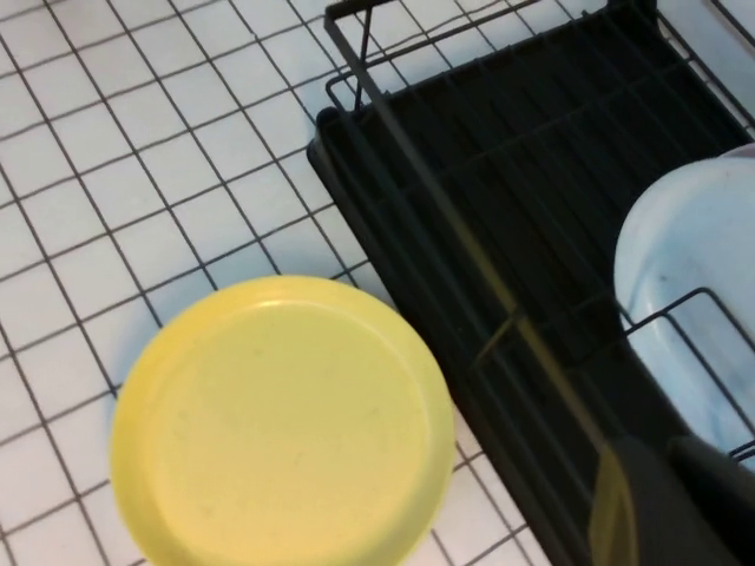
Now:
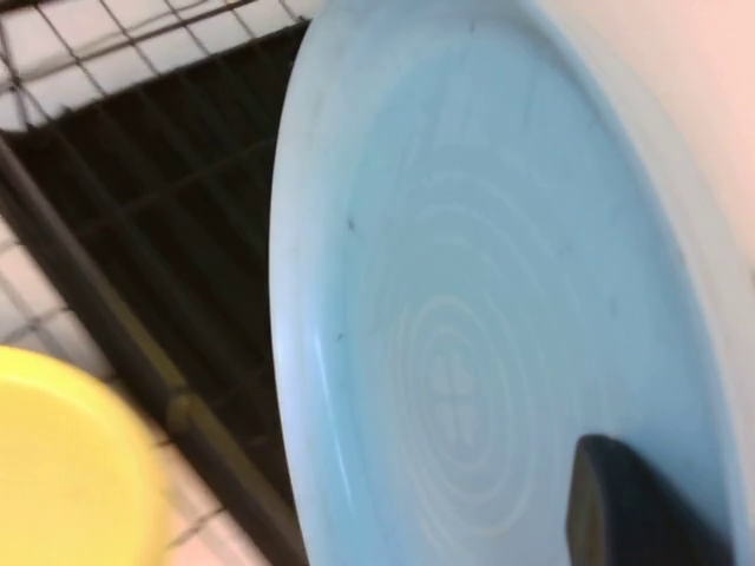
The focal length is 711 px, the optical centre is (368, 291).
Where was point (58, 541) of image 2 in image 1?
[369, 452]
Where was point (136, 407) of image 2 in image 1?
[431, 346]
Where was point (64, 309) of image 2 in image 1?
[366, 260]
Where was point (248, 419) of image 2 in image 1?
[529, 367]
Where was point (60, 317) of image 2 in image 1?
[364, 265]
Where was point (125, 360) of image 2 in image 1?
[425, 303]
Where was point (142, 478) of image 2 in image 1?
[439, 406]
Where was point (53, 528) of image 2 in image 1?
[365, 441]
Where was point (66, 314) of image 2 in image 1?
[368, 264]
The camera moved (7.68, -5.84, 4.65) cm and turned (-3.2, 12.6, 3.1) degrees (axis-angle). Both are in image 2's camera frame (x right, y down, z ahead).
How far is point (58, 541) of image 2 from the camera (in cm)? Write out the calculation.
Match in image 1: (369, 452)
Lens distortion: small
Without the rotation = (369, 452) rotated by (3.2, -12.6, -3.1) degrees = (219, 418)
Disparity in x = 219 - 58 = 161 px
Pixels from centre = 219 - 368 = -149 px
Depth = (focal length · move right - pixels from centre · move ahead) / disparity = (711 · 7.68 - (-149) · 4.65) / 161 = (5460.48 - (-692.85)) / 161 = 6153.33 / 161 = 38.2 cm
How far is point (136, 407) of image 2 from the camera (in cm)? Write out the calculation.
Match in image 1: (431, 346)
Lens distortion: small
Without the rotation = (431, 346) rotated by (3.2, -12.6, -3.1) degrees = (276, 307)
Disparity in x = 276 - 136 = 140 px
Pixels from centre = 276 - 368 = -92 px
Depth = (focal length · move right - pixels from centre · move ahead) / disparity = (711 · 7.68 - (-92) · 4.65) / 140 = (5460.48 - (-427.8)) / 140 = 5888.28 / 140 = 42.1 cm
